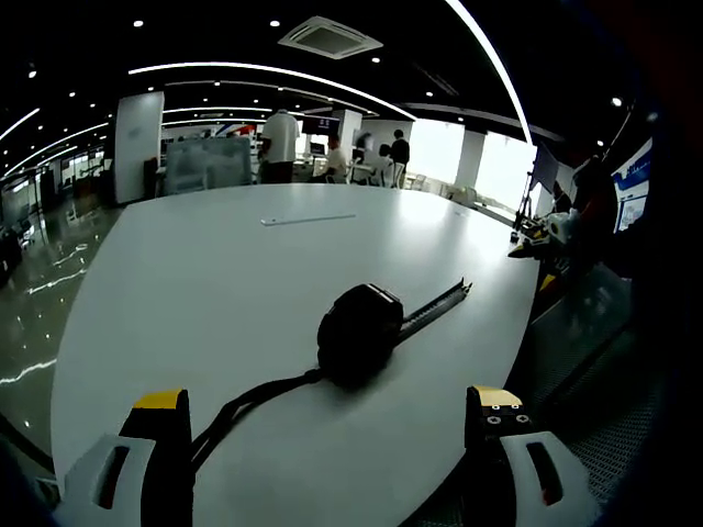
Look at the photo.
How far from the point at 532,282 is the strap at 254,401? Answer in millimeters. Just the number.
651

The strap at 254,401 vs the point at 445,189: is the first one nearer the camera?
Yes

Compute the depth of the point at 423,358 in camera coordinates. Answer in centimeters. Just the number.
24.1

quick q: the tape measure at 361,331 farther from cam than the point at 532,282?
No

